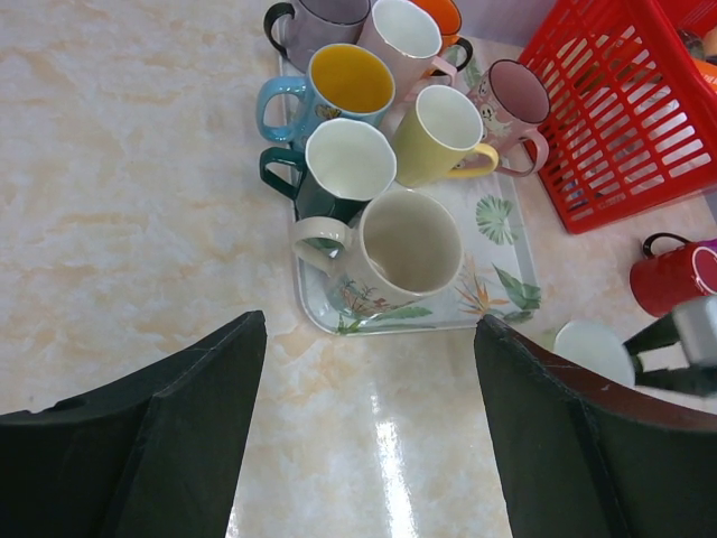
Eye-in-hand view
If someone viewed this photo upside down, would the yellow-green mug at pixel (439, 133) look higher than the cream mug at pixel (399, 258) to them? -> no
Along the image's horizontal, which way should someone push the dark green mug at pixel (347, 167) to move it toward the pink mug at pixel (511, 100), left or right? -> right
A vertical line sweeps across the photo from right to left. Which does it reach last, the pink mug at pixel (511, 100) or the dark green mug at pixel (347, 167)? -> the dark green mug
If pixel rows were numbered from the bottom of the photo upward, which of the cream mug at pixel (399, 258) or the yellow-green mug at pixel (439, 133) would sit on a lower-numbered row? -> the cream mug
